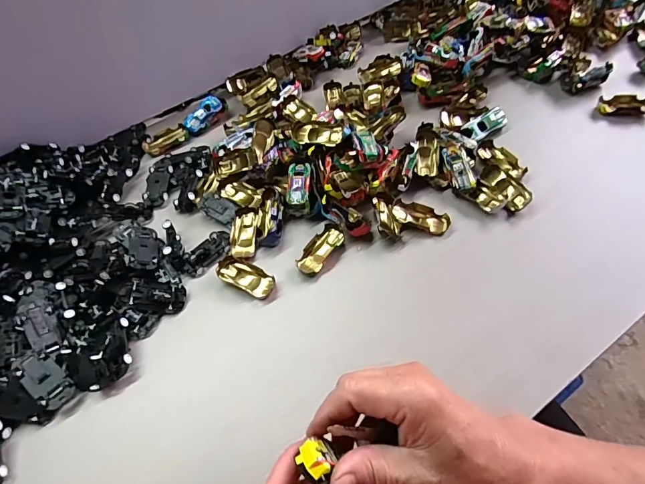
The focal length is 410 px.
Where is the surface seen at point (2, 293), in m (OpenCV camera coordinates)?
(-0.324, 0.052, 0.412)

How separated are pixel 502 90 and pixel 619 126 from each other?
15.4 centimetres

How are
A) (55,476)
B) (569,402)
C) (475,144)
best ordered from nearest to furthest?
(55,476)
(475,144)
(569,402)

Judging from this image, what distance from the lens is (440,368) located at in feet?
1.235

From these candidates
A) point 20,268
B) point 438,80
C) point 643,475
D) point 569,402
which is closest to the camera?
point 643,475

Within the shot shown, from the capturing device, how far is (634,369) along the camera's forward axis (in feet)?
3.310

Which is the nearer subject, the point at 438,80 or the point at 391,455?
the point at 391,455

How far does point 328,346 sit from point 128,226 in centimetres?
26.8

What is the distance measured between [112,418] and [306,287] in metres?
0.216

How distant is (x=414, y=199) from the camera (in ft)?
1.574

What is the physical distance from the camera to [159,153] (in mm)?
565

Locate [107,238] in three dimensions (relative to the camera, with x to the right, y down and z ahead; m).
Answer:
(-0.243, -0.004, 0.460)

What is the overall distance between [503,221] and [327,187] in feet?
0.650

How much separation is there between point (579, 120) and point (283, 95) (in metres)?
0.397

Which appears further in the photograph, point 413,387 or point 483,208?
point 483,208

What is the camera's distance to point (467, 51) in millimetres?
582

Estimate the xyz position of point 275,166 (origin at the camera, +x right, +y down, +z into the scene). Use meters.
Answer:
(-0.058, -0.095, 0.508)

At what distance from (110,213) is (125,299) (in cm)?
13.0

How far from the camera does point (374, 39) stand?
680 millimetres

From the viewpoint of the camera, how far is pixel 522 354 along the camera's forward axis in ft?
1.228

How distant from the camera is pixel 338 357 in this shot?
0.393m

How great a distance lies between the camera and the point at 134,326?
409 millimetres

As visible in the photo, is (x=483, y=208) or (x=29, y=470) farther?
(x=483, y=208)
